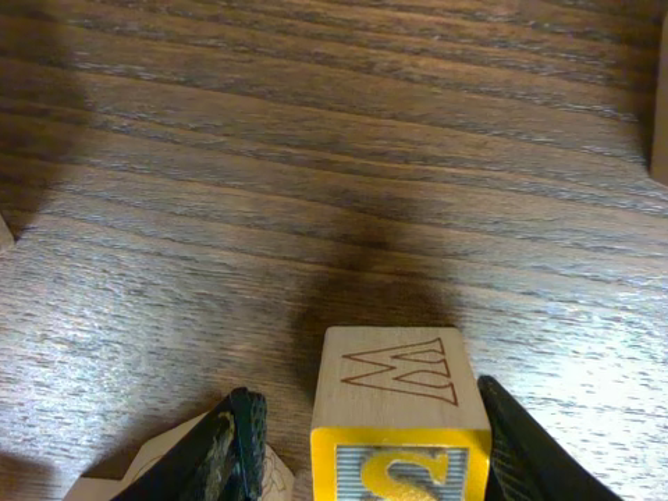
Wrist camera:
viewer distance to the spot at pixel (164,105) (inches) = 3
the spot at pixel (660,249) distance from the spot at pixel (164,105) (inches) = 4
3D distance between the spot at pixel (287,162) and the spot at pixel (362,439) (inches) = 2
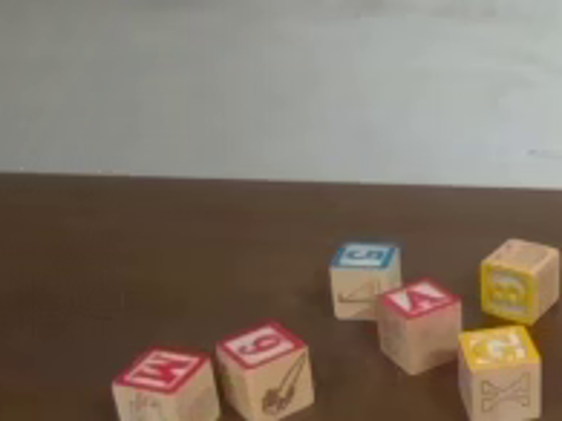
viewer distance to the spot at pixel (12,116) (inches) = 28
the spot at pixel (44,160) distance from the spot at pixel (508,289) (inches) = 15
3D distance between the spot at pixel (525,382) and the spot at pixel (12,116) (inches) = 18
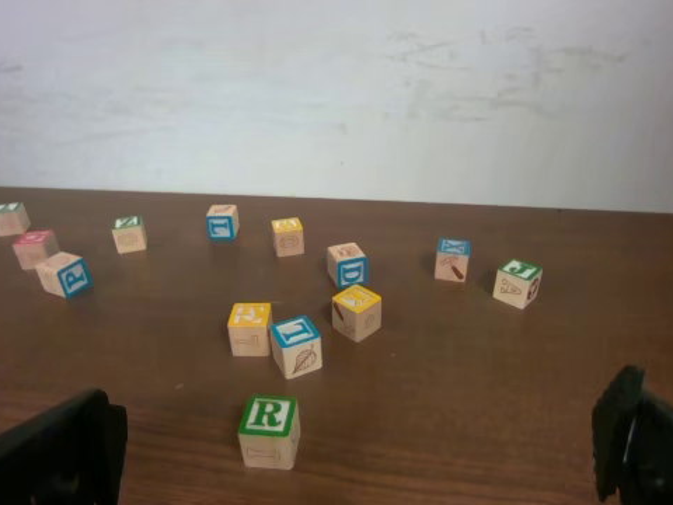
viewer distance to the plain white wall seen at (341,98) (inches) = 22
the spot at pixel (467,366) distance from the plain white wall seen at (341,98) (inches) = 14
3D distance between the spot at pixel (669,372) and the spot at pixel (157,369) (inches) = 15
